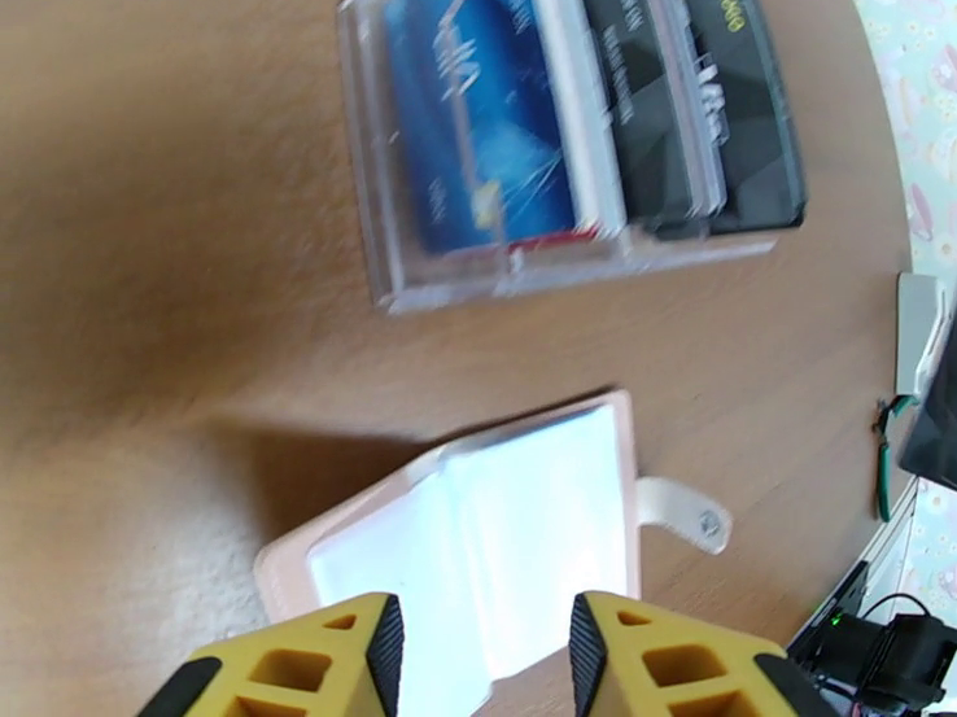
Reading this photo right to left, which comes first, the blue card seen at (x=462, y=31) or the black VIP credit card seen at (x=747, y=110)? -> The black VIP credit card.
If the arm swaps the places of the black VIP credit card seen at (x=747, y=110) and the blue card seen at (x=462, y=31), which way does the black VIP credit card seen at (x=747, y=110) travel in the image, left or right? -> Left.
